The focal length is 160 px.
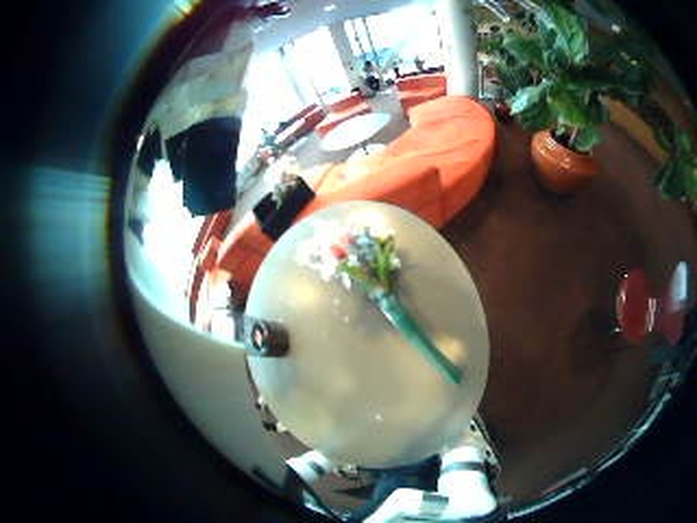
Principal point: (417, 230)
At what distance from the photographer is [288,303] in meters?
0.42

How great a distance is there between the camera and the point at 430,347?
30.0 cm

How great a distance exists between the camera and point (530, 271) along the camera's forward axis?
3.417ft

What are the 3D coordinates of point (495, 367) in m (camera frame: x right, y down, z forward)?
(0.488, 0.871, 0.779)

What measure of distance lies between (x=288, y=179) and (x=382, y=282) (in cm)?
100.3

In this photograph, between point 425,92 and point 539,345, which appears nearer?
point 539,345

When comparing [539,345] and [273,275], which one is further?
[539,345]

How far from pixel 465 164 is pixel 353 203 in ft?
2.83

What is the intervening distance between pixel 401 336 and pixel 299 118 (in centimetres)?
653.9

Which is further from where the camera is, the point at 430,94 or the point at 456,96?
the point at 430,94

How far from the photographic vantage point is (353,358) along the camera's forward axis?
0.32m

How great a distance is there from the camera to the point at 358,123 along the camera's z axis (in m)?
1.83

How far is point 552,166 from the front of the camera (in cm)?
103.1

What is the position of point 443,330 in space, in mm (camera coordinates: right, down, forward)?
(55, 226, 332)

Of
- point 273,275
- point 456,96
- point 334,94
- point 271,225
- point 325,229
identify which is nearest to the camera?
point 325,229

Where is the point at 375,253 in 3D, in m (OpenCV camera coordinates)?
(-0.106, 0.058, 0.392)

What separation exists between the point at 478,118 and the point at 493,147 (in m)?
0.50

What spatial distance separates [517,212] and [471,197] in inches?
17.24

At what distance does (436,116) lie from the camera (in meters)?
1.64

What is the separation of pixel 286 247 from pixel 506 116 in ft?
10.07

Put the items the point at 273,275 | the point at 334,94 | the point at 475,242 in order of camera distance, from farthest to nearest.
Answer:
the point at 334,94, the point at 475,242, the point at 273,275

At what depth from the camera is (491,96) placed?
9.587 ft

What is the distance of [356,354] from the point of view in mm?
329
